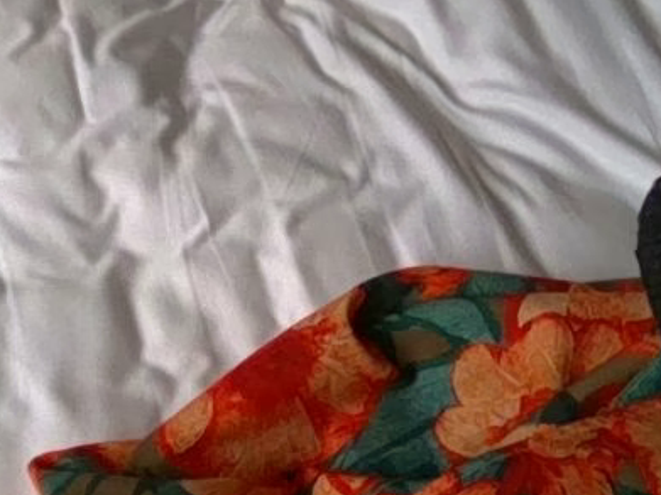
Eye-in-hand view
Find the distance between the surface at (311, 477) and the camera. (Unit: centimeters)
43.4
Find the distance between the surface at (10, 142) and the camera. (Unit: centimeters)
52.5
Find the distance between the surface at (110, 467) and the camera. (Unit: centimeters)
41.5
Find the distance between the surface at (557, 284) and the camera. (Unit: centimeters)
48.2
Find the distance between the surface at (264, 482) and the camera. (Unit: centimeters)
42.1
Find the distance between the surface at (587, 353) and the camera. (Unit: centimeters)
46.2
